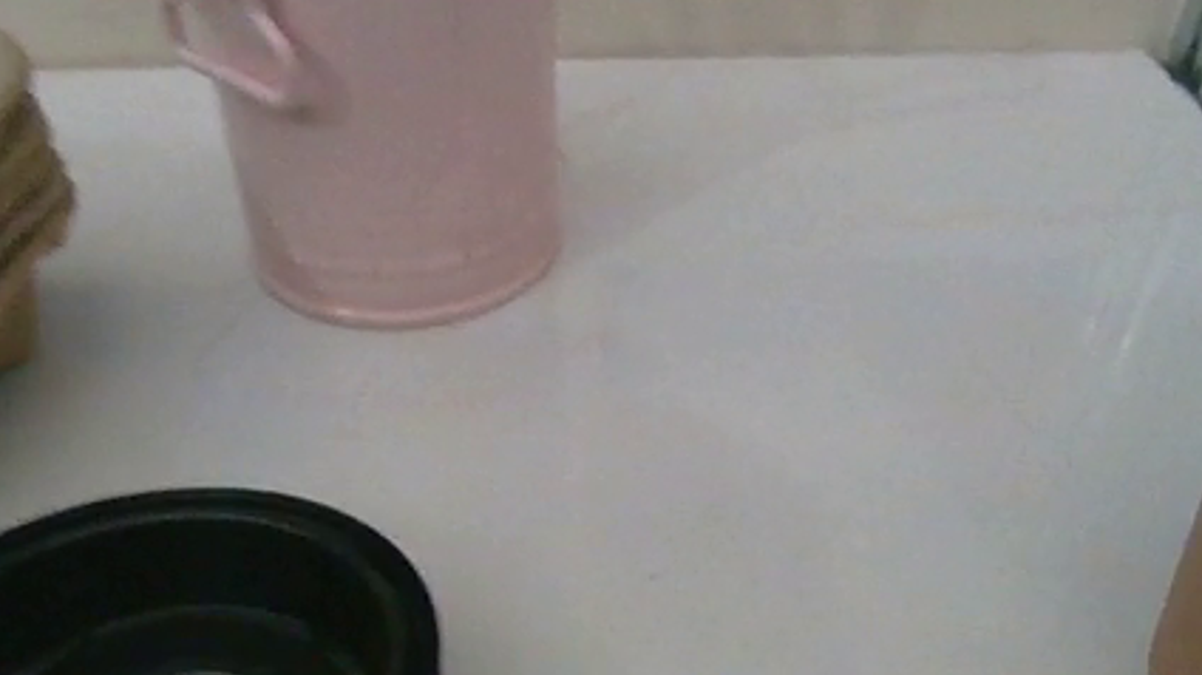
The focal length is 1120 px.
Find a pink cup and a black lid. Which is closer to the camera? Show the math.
Pink cup: pixel (367, 18), depth ≈ 24.7 cm
Black lid: pixel (211, 662), depth ≈ 19.8 cm
Depths: 19.8 < 24.7
Closer to the camera: black lid
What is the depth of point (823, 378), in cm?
29.4
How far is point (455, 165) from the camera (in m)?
0.28
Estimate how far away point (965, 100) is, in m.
0.42
